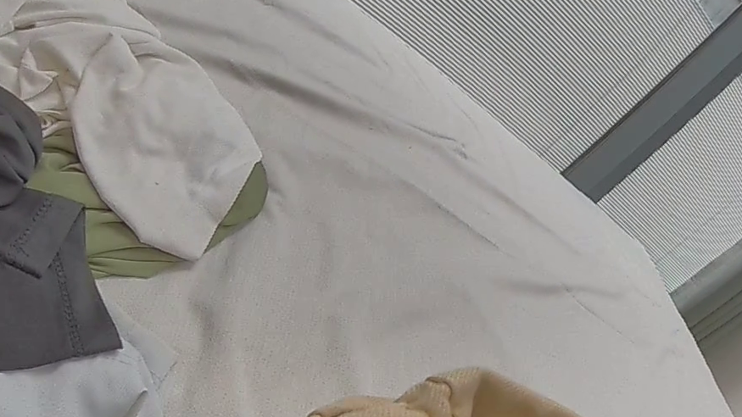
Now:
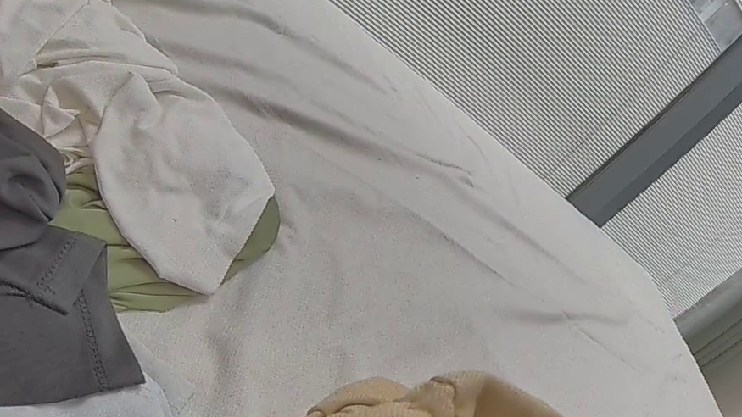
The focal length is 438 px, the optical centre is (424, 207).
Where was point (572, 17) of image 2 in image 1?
out of view
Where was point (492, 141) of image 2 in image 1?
[486, 116]
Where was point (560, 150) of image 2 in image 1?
[553, 126]
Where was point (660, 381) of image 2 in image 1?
[658, 355]
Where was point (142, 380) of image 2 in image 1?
[119, 345]
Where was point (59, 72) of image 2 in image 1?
[37, 34]
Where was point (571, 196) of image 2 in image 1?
[566, 171]
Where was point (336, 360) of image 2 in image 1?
[327, 328]
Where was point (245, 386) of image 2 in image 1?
[231, 354]
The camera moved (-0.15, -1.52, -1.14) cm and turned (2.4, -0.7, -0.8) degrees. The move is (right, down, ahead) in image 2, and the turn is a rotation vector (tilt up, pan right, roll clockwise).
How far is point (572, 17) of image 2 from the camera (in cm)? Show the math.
Same point in image 1: out of view, so can't triangulate
Depth ~ 117.6 cm
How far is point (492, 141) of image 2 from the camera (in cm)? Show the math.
Same point in image 1: (486, 116)
Lens distortion: small
Corrected for the turn = (486, 116) rotated by (-2.4, 0.7, 0.8) degrees = (492, 136)
Disparity in y = 136 - 141 = -5 px, too small to triangulate
Depth ~ 113.9 cm
